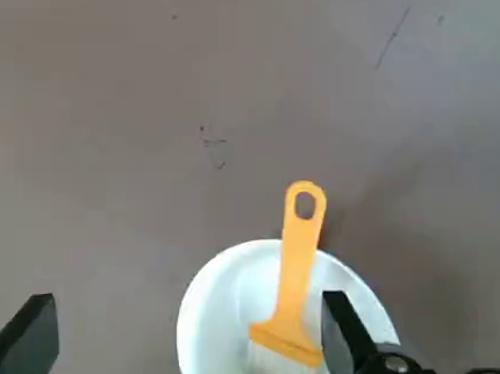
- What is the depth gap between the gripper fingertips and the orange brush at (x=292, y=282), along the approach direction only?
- Around 83 mm
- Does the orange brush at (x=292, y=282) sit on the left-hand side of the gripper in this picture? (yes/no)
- No
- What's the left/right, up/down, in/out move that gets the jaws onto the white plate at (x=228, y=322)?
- Right 15 mm, down 70 mm, forward 109 mm
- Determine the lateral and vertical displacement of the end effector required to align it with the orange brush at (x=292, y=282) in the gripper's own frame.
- Right 48 mm, down 33 mm
